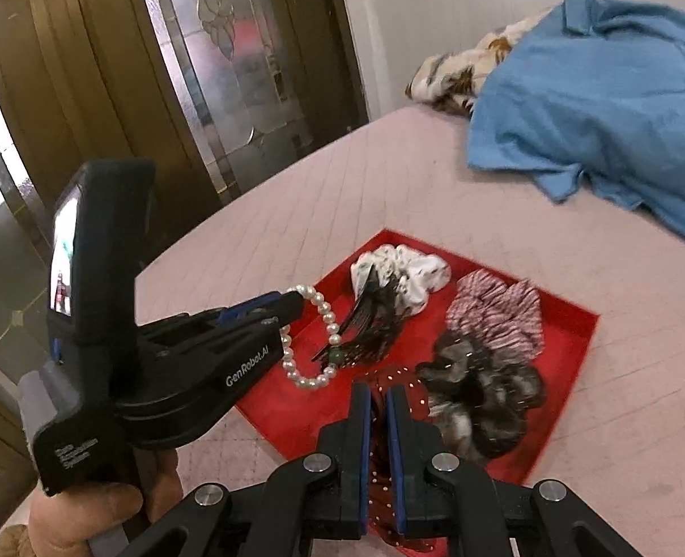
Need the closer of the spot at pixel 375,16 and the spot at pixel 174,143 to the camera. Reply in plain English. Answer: The spot at pixel 174,143 is in front.
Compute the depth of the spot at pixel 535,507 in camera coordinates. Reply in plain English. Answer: The camera is 5.2 cm from the spot at pixel 535,507.
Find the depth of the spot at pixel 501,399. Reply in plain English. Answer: It's 18.3 cm away.
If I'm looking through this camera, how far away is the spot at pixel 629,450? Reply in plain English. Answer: Around 17.1 cm.
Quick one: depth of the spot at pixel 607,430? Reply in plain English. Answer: Maybe 19.0 cm.
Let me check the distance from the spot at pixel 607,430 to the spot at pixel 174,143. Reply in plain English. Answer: It comes to 97.6 cm.
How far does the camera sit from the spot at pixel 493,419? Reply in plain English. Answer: It's about 18.6 cm away.
